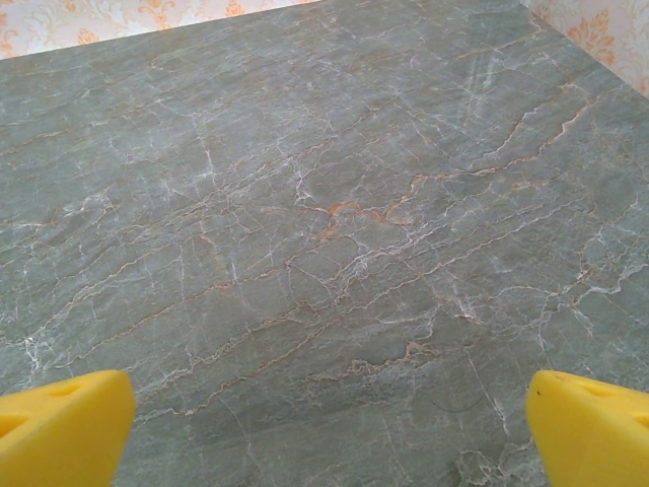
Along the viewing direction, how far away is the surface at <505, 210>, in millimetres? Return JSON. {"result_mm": 197}
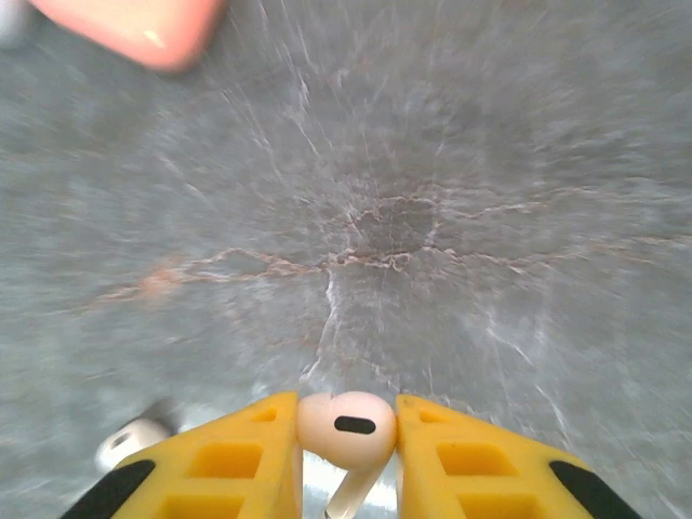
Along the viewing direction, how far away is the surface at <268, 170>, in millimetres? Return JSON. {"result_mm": 142}
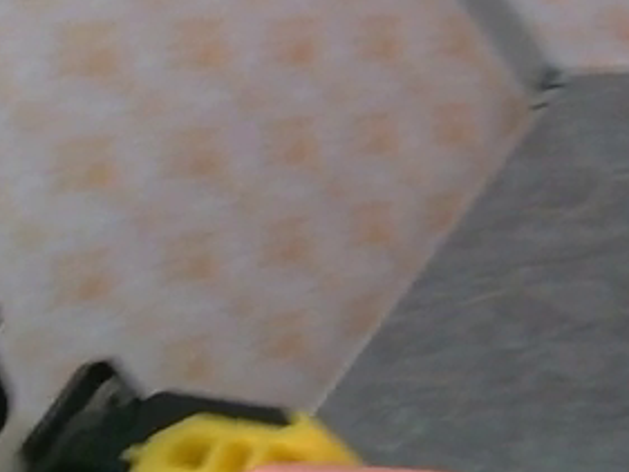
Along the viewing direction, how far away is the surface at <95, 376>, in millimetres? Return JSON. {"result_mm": 261}
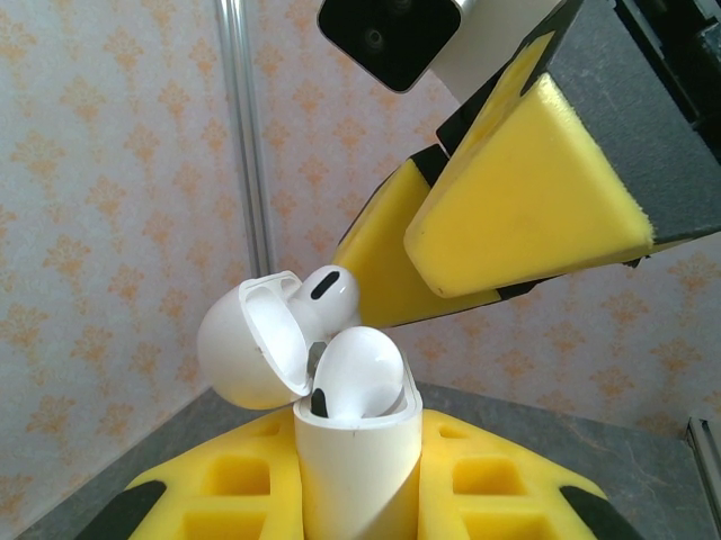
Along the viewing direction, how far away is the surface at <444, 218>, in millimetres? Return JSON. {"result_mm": 80}
